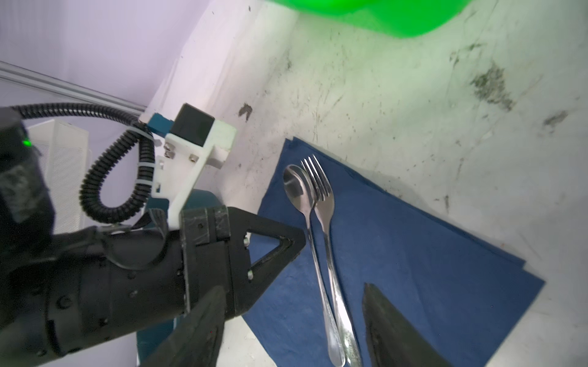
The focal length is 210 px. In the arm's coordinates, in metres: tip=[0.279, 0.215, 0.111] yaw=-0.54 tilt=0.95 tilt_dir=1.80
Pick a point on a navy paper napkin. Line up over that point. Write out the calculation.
Navy paper napkin: pixel (460, 287)
Where the gripper would land: (370, 260)
Error right in the image ~ 0.053 m
Error up in the image ~ -0.007 m
Image right, in the arm's axes = (cos(yaw), sin(yaw)) = (cos(-0.54), sin(-0.54)) = (0.858, -0.514)
Image up, in the arm's axes = (-sin(yaw), cos(yaw)) = (0.514, 0.858)
Move = error right * image right + error up * image up = 0.053 * (0.858, -0.514) + (-0.007) * (0.514, 0.858) = (0.042, -0.033) m
New position = tip + move = (0.279, 0.215) + (0.042, -0.033) = (0.321, 0.182) m
Length of the move = sqrt(0.042**2 + (-0.033)**2) = 0.053 m
Lined up already (within 0.02 m)? 0.053 >= 0.02, so no
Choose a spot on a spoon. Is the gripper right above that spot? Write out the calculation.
Spoon: pixel (301, 194)
Where the gripper would land: (370, 260)
Error right in the image ~ -0.061 m
Error up in the image ~ 0.052 m
Image right, in the arm's axes = (cos(yaw), sin(yaw)) = (cos(-0.54), sin(-0.54)) = (0.858, -0.514)
Image up, in the arm's axes = (-sin(yaw), cos(yaw)) = (0.514, 0.858)
Move = error right * image right + error up * image up = -0.061 * (0.858, -0.514) + 0.052 * (0.514, 0.858) = (-0.026, 0.076) m
New position = tip + move = (0.279, 0.215) + (-0.026, 0.076) = (0.253, 0.291) m
Length of the move = sqrt((-0.026)**2 + 0.076**2) = 0.080 m
Lined up (within 0.02 m)? 0.080 >= 0.02, so no
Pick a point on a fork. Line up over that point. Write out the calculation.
Fork: pixel (325, 198)
Where the gripper would land: (370, 260)
Error right in the image ~ -0.038 m
Error up in the image ~ 0.047 m
Image right, in the arm's axes = (cos(yaw), sin(yaw)) = (cos(-0.54), sin(-0.54)) = (0.858, -0.514)
Image up, in the arm's axes = (-sin(yaw), cos(yaw)) = (0.514, 0.858)
Move = error right * image right + error up * image up = -0.038 * (0.858, -0.514) + 0.047 * (0.514, 0.858) = (-0.008, 0.060) m
New position = tip + move = (0.279, 0.215) + (-0.008, 0.060) = (0.271, 0.275) m
Length of the move = sqrt((-0.008)**2 + 0.060**2) = 0.061 m
Lined up already (within 0.02 m)? 0.061 >= 0.02, so no
